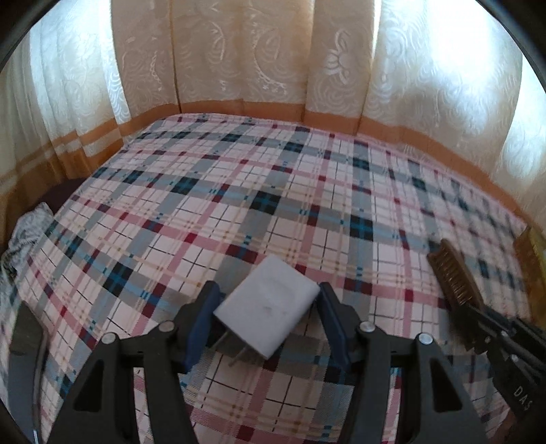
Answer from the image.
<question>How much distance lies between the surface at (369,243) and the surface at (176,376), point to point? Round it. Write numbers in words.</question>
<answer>Fifteen centimetres.</answer>
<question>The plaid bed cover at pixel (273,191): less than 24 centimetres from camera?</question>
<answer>Yes.</answer>
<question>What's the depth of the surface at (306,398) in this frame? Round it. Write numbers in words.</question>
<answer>Eight centimetres.</answer>
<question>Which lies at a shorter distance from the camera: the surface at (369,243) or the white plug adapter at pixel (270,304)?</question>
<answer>The white plug adapter at pixel (270,304).</answer>
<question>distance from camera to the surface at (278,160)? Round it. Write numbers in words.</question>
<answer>Twenty-two centimetres.</answer>
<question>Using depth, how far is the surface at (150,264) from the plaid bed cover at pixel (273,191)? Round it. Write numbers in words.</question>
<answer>Twelve centimetres.</answer>
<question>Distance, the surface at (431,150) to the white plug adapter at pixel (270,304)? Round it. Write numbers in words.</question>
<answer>Thirty-six centimetres.</answer>
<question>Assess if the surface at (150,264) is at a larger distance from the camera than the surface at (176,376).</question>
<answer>Yes.</answer>
